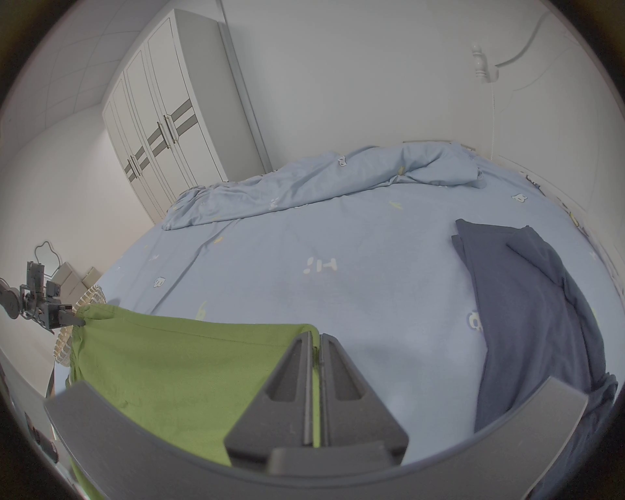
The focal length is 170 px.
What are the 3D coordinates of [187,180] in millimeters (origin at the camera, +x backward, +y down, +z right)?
(-1111, -556, -997)

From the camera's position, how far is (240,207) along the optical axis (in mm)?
507

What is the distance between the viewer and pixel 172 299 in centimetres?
25.9

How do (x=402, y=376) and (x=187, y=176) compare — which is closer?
(x=402, y=376)

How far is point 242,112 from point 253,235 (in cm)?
140.9

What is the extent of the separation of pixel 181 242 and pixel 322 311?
1.762ft

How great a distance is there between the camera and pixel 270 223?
0.398 m

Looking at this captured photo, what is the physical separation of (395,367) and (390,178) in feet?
1.499

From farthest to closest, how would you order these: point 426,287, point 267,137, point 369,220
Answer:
1. point 267,137
2. point 369,220
3. point 426,287

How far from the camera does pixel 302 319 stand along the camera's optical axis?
0.600 ft

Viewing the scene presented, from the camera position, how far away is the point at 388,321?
0.514 ft

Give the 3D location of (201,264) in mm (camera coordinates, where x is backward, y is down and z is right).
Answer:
(-328, 32, -241)

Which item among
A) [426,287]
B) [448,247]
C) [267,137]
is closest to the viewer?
[426,287]

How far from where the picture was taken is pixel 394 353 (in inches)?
5.15

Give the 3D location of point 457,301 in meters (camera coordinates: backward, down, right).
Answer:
(-0.146, 0.057, 0.161)

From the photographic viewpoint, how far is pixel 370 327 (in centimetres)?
15.6

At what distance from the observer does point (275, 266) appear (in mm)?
267

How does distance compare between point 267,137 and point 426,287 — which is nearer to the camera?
point 426,287

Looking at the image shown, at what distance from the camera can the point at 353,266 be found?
0.749ft

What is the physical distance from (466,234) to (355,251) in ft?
0.596

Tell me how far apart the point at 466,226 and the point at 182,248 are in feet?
2.222

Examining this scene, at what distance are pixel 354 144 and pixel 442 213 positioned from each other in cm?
115.3
